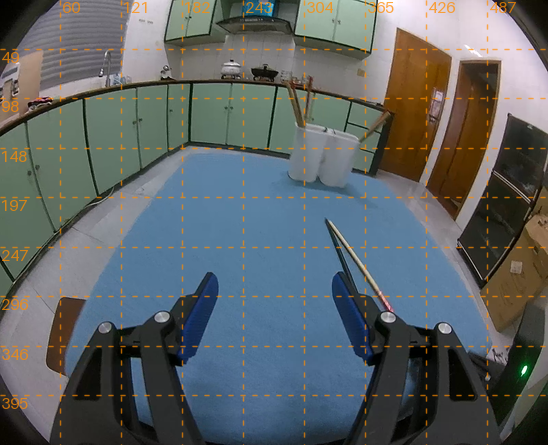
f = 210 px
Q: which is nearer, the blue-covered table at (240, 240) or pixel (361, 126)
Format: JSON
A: {"answer": "blue-covered table at (240, 240)"}
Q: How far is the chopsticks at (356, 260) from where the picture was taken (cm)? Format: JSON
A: {"answer_cm": 28.1}
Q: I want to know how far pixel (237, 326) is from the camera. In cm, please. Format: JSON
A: {"answer_cm": 18.5}
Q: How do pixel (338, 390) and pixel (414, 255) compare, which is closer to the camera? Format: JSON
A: {"answer": "pixel (338, 390)"}
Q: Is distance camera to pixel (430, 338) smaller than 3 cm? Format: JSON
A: {"answer": false}
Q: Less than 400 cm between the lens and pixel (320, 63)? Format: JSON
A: {"answer": true}
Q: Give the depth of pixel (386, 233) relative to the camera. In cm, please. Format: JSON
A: {"answer_cm": 35.7}
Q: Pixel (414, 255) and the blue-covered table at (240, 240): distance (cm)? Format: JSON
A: {"answer_cm": 30.1}
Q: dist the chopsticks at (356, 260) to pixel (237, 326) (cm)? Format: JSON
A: {"answer_cm": 18.7}
